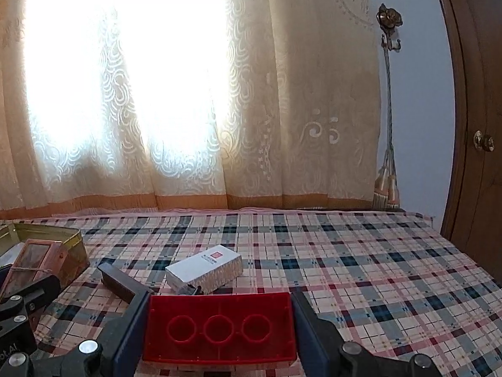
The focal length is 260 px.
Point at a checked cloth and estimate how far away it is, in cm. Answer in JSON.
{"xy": [397, 288], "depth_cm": 25.1}
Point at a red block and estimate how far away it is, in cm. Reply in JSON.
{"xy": [240, 328], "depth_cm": 10.2}
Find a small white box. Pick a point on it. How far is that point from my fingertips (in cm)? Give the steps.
Where the fingertips would meet: pixel (220, 300), depth ≈ 12.9 cm
Small white box: pixel (216, 265), depth ≈ 27.6 cm
Forward = object depth − fingertip depth = 27.6 − 12.9 = 14.7 cm
Right of the fingertips ≈ -0.3 cm
Down from the fingertips ≈ 0.4 cm
Distance = √(forward² + right² + down²) = √(14.7² + (-0.3)² + 0.4²) = 14.7 cm
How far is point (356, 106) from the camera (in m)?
0.404
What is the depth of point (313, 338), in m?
0.079
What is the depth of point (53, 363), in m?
0.063
